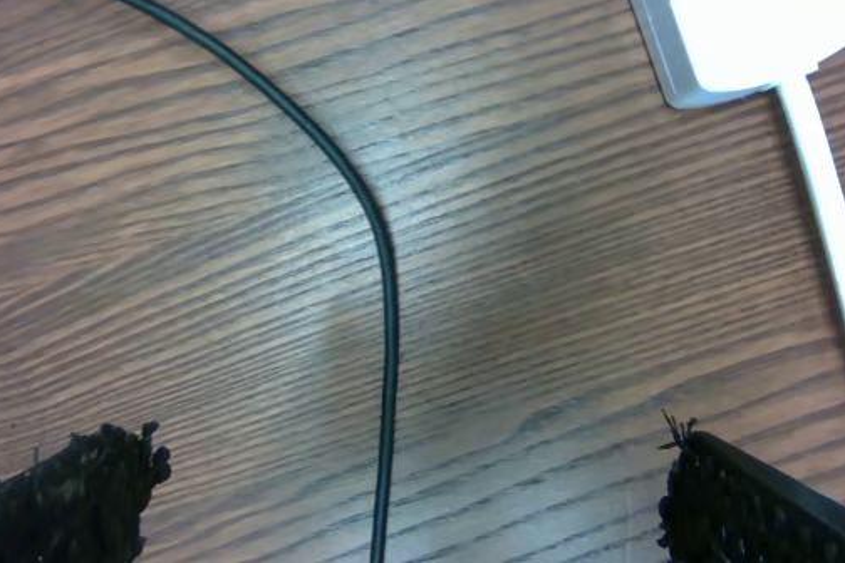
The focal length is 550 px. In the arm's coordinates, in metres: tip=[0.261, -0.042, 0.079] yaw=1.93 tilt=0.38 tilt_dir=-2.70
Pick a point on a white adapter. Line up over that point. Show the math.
White adapter: at (745, 19)
Spot straight below the gripper: (424, 348)
Offset right in the image ≈ 0.089 m
Offset up in the image ≈ 0.099 m
Image right, in the arm's axes = (cos(yaw), sin(yaw)) = (cos(1.93), sin(1.93)) = (-0.352, 0.936)
Image up, in the arm's axes = (-sin(yaw), cos(yaw)) = (-0.936, -0.352)
Move = offset right × image right + offset up × image up = 0.089 × (-0.352, 0.936) + 0.099 × (-0.936, -0.352) = (-0.124, 0.048) m
Goal = tip + move = (0.261, -0.042) + (-0.124, 0.048) = (0.137, 0.006) m
Distance to move = √((-0.124)² + 0.048²) = 0.133 m
Already lined up (within 0.02 m)? 0.133 ≥ 0.02, so no
